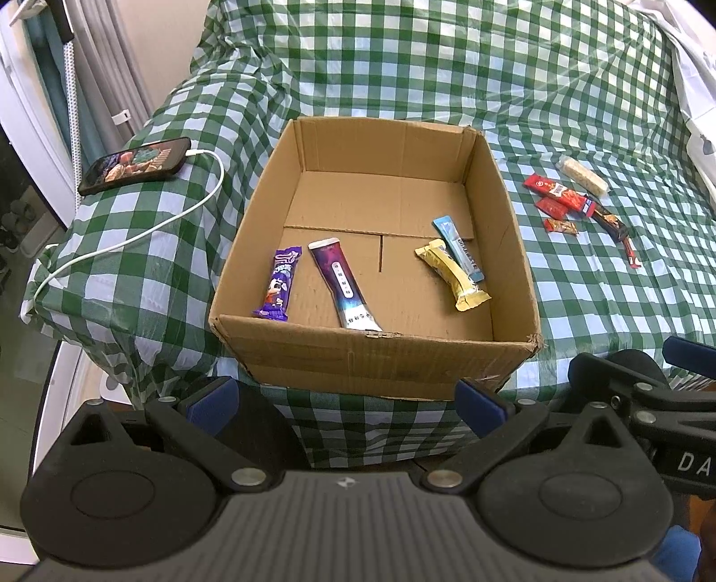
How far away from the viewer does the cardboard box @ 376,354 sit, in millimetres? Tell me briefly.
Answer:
The distance between the lens and the cardboard box @ 376,354 is 269mm.
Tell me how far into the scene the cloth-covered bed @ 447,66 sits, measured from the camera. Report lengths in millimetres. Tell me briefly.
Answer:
The camera is separated from the cloth-covered bed @ 447,66 by 574mm.
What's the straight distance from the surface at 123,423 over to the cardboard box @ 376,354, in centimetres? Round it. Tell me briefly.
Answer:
Going straight from the surface at 123,423 to the cardboard box @ 376,354 covers 21cm.
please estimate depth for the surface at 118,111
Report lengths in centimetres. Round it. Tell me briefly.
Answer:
From the lens, the surface at 118,111 is about 60cm away.
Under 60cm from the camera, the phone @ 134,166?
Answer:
yes
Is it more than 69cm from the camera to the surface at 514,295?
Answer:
no
